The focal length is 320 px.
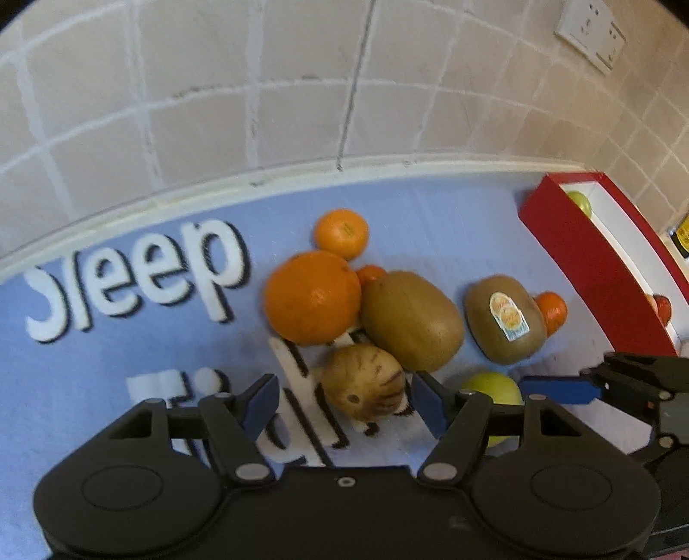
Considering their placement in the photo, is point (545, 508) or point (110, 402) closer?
point (545, 508)

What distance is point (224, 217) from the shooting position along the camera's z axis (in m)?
0.22

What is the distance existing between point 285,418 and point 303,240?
0.412ft

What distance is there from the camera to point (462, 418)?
0.08 m

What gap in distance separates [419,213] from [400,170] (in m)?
0.05

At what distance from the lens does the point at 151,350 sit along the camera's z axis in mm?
174

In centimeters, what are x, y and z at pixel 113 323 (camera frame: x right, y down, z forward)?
(-15.2, 1.5, 17.2)

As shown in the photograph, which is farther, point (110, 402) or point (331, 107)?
point (331, 107)

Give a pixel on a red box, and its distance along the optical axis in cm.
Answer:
[594, 262], 25.0 cm

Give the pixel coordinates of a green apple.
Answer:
(578, 200)

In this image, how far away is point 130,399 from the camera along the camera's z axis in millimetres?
151

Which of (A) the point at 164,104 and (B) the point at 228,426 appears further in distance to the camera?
(A) the point at 164,104

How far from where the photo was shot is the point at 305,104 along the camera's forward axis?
198mm

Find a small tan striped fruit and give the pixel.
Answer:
(364,383)

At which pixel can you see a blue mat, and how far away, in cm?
(128, 344), 17.0 cm

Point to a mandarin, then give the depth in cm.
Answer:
(342, 232), 21.9 cm

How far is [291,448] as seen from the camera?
0.539 feet

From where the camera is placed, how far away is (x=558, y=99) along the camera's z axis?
0.897 ft

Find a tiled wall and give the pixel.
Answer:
(301, 86)

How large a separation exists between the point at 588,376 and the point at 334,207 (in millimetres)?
220

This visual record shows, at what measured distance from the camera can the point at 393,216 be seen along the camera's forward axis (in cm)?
26.3

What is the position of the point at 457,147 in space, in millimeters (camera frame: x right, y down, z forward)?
(120, -161, 298)

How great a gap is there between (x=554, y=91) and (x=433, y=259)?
28.0 cm
